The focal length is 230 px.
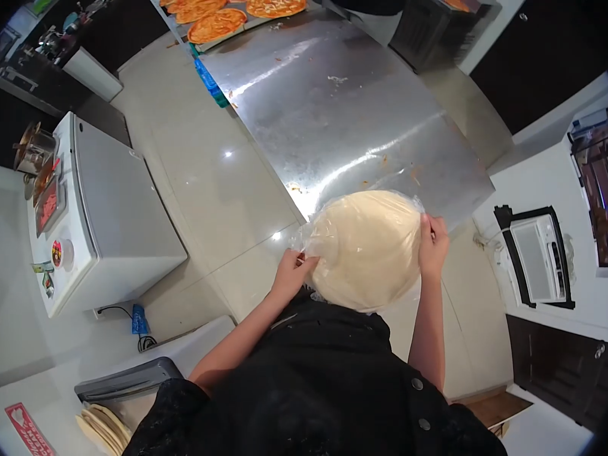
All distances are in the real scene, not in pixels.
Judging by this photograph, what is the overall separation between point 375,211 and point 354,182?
19.0 cm

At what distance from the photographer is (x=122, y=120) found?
1341mm

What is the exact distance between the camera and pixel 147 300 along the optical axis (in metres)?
1.301

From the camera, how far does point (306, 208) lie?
1.884 feet

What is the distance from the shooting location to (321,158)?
59.0 cm

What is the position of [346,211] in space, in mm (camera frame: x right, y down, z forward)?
(76, -29, 409)

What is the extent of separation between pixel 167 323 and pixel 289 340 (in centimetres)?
137.4

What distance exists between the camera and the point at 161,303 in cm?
130.2

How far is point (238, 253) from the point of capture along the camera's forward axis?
136.9 centimetres

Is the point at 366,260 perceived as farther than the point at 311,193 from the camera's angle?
No

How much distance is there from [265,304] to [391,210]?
0.918ft

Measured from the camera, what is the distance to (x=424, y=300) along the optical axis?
36.2 centimetres

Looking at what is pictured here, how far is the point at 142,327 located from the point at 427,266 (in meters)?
1.731

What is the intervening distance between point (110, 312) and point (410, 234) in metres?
1.693

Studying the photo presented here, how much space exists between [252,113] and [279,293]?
513 millimetres

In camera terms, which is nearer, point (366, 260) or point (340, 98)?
point (366, 260)

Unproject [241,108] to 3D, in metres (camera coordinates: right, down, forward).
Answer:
(-0.184, -0.364, 0.618)

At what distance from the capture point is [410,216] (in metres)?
0.404

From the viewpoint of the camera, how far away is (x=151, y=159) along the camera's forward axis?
4.662 ft

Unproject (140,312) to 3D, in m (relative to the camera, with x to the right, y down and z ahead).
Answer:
(-1.163, 0.588, 1.277)
